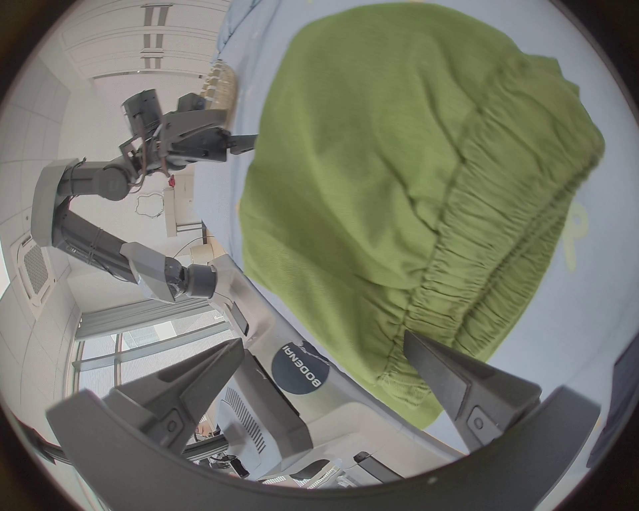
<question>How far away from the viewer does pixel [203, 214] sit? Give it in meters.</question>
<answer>0.663 meters</answer>
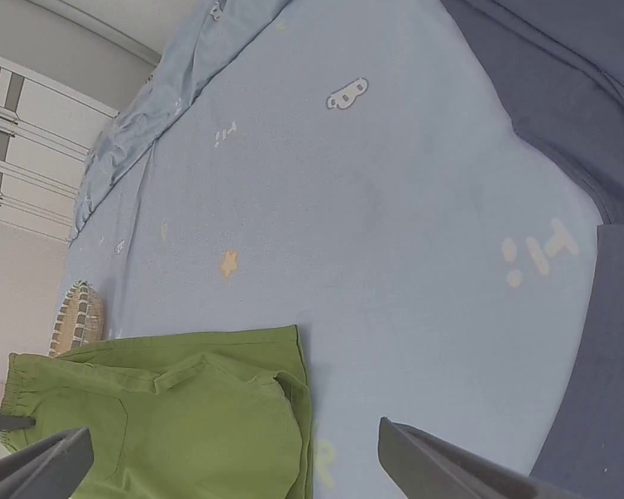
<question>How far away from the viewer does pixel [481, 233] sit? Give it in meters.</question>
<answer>0.212 meters</answer>
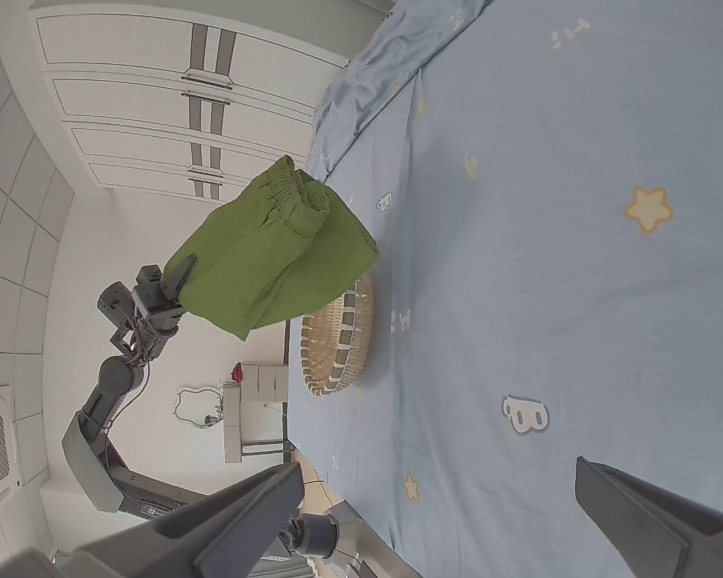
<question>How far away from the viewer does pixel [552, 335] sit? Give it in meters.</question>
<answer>0.209 meters</answer>
